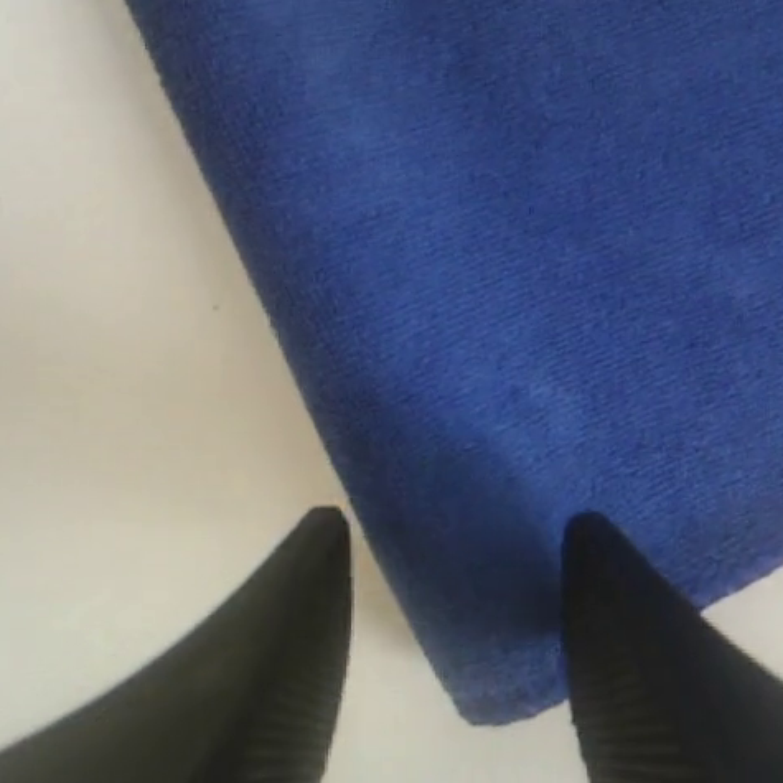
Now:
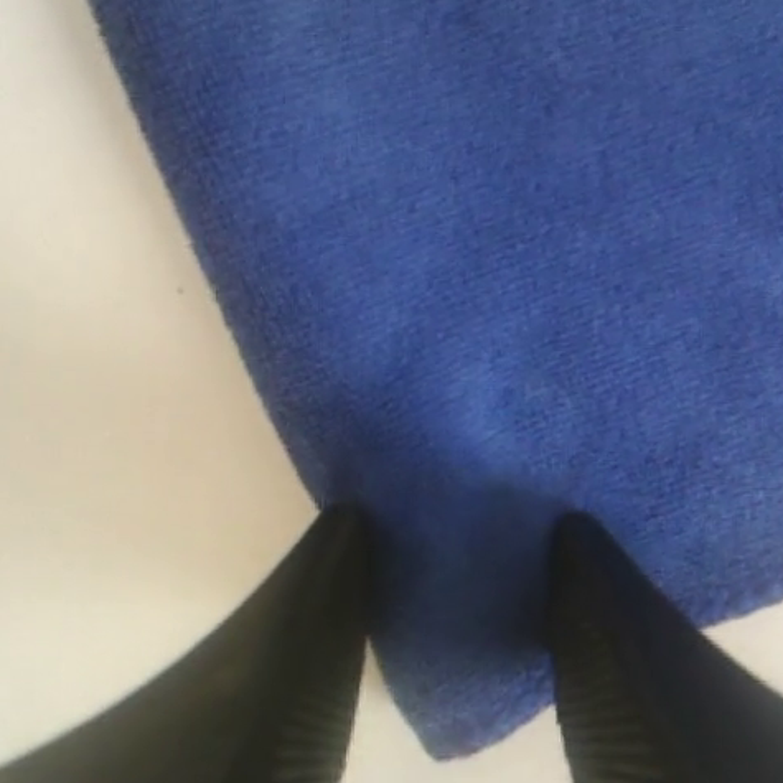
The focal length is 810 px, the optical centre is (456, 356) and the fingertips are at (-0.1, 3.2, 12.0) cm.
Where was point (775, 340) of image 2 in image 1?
[742, 338]
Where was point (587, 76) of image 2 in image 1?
[569, 115]
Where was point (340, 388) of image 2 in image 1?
[369, 381]
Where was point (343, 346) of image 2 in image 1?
[372, 344]
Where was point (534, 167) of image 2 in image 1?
[528, 192]
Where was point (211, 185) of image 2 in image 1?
[257, 204]
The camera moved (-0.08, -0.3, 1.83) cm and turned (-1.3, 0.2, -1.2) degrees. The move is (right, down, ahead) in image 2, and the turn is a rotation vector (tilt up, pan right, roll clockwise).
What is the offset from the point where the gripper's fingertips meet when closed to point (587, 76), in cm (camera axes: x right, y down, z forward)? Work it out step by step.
Match in image 1: (569, 115)
Lens distortion: small
Corrected for the turn = (569, 115) rotated by (1.3, -0.2, 1.2) degrees = (572, 97)
Parallax in y = 97 - 76 = 21 px
Pixels from centre = 97 - 356 = -259 px
Depth = (focal length × move down - pixels from centre × move ahead) / parallax = (810 × (-0.3) - (-259) × 1.83) / 21 = (-243 - (-473.97)) / 21 = 230.97 / 21 = 11.0 cm
Right of the camera = (x - centre x) × depth / focal length = (587 - 456) × 11.0 / 810 = 1.8 cm
Down from the camera = (y - centre y) × depth / focal length = (76 - 356) × 11.0 / 810 = -3.8 cm
Offset = (right, down, depth) - fingertips = (1.8, -3.8, 11.0) - (-0.1, 3.2, 12.0) = (1.9, -7.0, -1.0) cm
If I closed now, would that point be between the fingertips? no
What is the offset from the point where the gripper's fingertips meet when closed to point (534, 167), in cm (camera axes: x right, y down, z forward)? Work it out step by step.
Match in image 1: (528, 192)
Lens distortion: small
Corrected for the turn = (528, 192) rotated by (1.3, -0.2, 1.2) degrees = (529, 174)
Parallax in y = 174 - 167 = 7 px, too small to triangulate
Estimated depth ≈ 11.2 cm
Right of the camera = (x - centre x) × depth / focal length = (534 - 456) × 11.2 / 810 = 1.1 cm
Down from the camera = (y - centre y) × depth / focal length = (167 - 356) × 11.2 / 810 = -2.6 cm
Offset = (right, down, depth) - fingertips = (1.1, -2.6, 11.2) - (-0.1, 3.2, 12.0) = (1.2, -5.8, -0.8) cm
If I closed now, would that point be between the fingertips? no
